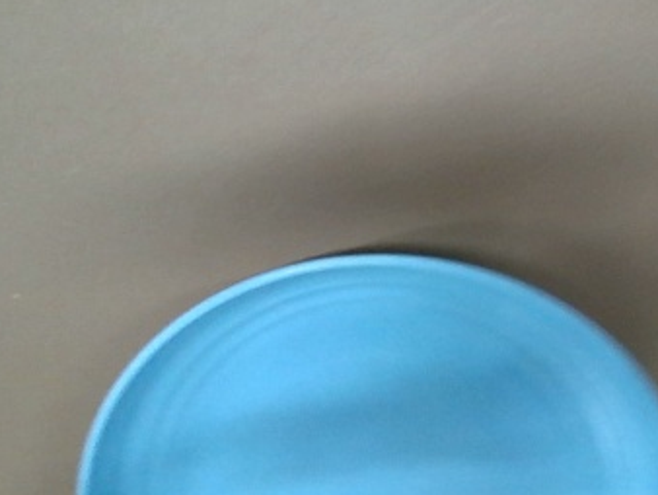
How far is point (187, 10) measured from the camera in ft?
0.75

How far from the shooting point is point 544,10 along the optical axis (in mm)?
216

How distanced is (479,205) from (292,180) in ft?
0.19

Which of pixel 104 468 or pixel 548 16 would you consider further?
pixel 104 468

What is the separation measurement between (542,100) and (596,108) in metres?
0.02

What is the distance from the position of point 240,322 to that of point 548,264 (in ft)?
0.32

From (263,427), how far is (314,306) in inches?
1.88

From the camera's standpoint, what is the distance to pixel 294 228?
0.24 meters

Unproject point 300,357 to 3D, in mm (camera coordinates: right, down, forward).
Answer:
(-9, 36, 245)

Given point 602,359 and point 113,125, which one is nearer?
point 602,359

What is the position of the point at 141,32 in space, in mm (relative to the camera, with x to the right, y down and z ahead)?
(-54, -62, 232)

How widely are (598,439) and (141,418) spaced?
0.15m

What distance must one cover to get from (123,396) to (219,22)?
115 mm

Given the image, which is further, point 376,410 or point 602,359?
point 376,410

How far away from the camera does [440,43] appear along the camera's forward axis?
8.74 inches

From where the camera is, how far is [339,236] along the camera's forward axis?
0.787 feet

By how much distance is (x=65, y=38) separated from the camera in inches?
9.26

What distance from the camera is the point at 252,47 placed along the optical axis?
0.23 m

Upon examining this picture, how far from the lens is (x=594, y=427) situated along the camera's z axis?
0.768 feet

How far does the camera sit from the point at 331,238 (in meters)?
0.24

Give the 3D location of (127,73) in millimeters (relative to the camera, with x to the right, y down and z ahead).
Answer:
(-58, -51, 236)
